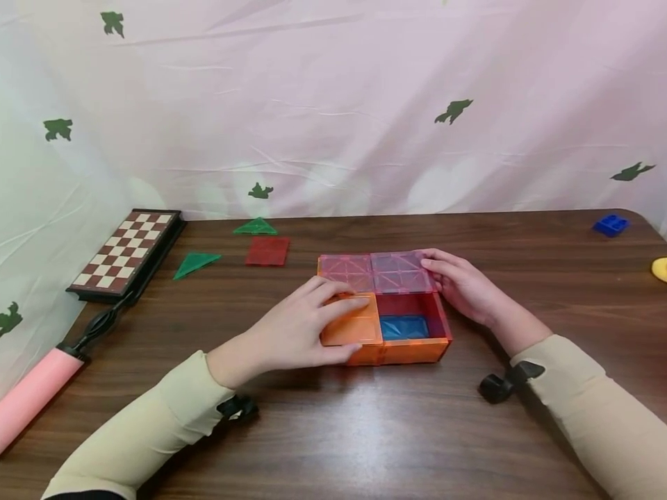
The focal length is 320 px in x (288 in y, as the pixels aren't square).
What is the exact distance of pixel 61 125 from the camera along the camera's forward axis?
48.1cm

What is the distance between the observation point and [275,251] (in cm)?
60.3

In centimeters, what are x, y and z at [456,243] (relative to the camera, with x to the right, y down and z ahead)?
(21.9, -1.2, 60.5)

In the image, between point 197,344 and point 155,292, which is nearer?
point 197,344

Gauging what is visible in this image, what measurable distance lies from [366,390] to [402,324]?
0.119 metres

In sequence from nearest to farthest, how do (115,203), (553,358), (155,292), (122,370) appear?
1. (553,358)
2. (122,370)
3. (155,292)
4. (115,203)

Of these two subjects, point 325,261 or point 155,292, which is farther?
point 155,292

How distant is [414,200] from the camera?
24.94 inches

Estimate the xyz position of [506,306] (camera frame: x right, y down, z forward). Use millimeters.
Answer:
(216, 79, 431)

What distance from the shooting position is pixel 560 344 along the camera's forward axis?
39.9 centimetres

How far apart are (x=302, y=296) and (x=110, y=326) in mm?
368

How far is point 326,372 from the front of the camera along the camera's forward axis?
1.477 feet

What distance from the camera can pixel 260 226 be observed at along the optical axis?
65.3 centimetres

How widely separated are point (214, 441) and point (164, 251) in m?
0.393

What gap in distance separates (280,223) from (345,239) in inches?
5.82

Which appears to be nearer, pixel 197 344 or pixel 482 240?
pixel 197 344

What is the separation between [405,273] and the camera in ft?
1.542

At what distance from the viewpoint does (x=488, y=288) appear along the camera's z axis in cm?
43.7

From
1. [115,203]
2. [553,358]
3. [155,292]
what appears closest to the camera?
[553,358]

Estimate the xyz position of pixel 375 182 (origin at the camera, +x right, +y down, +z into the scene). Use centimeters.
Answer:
(7.3, -13.4, 58.7)

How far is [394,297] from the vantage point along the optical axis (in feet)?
1.738

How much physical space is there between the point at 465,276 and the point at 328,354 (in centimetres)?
22.1

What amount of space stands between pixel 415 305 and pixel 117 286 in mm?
501
